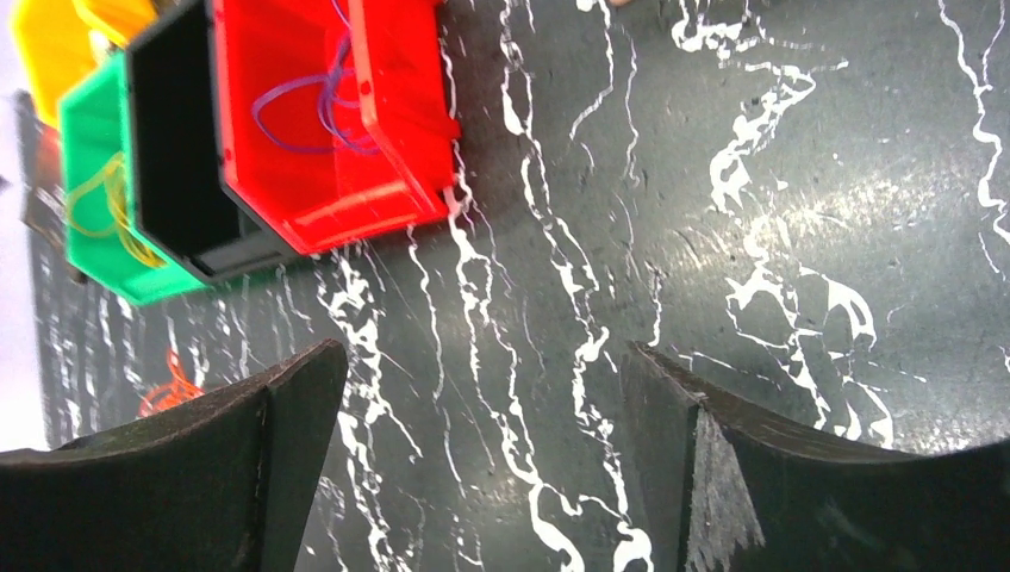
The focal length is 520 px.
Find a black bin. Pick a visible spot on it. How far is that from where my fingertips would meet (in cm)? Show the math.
Where the fingertips would meet: pixel (478, 352), depth ≈ 14.9 cm
Black bin: pixel (205, 227), depth ≈ 40.0 cm
Ahead = object depth - fingertip depth = 40.0 - 14.9 = 25.1 cm
Right of the fingertips ≈ -22.7 cm
Down from the fingertips ≈ -6.8 cm
Distance = √(ahead² + right² + down²) = √(25.1² + (-22.7)² + (-6.8)²) = 34.5 cm
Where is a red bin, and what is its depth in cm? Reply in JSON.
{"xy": [384, 187], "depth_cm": 28.4}
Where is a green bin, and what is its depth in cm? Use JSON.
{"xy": [95, 101], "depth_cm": 42.7}
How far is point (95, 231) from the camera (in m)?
0.440
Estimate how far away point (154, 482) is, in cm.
6.7
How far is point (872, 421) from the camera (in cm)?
20.5
